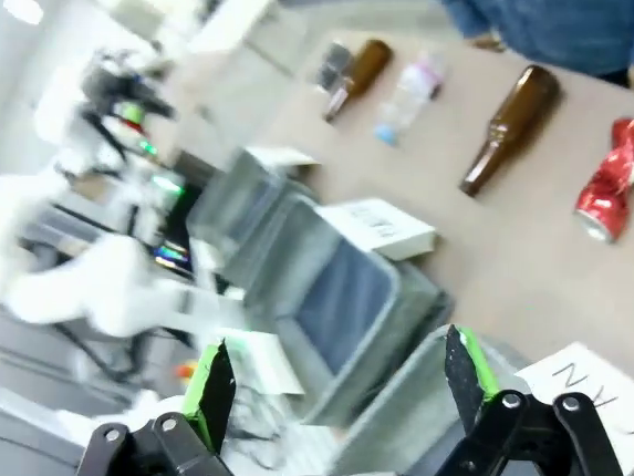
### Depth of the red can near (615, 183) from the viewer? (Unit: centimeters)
30.4 cm

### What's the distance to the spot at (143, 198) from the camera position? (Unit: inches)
66.6 in

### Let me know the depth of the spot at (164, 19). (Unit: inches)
143.3 in

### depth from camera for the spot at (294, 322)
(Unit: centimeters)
61.8 cm

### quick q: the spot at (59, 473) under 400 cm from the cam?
yes

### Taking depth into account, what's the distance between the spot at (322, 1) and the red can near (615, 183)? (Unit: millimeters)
3470 mm

